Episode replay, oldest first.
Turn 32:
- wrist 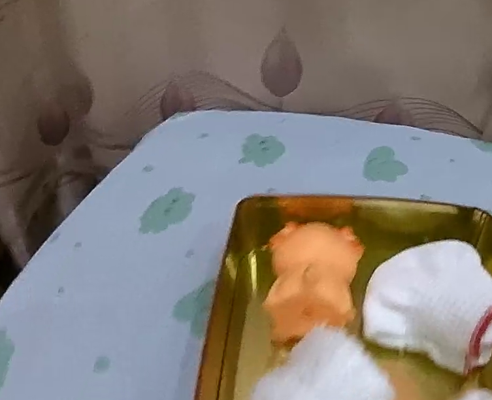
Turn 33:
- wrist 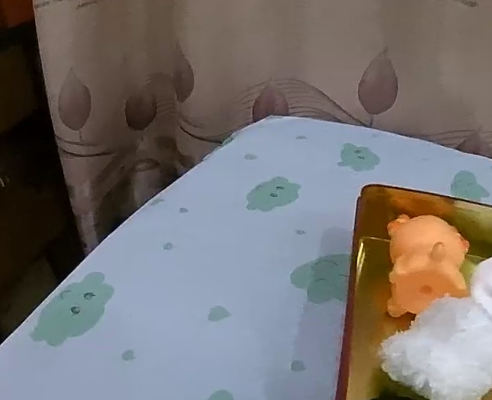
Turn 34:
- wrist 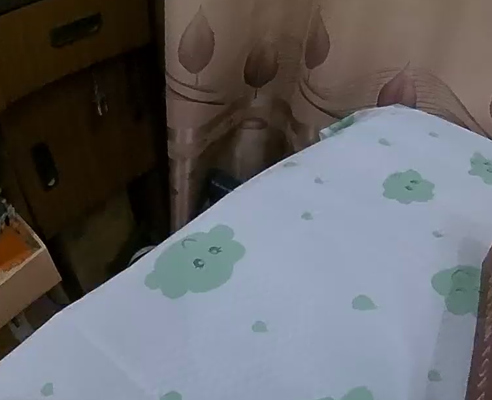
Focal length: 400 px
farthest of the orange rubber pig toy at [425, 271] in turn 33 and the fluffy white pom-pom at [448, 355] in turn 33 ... orange rubber pig toy
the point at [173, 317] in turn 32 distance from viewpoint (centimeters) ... 24.5
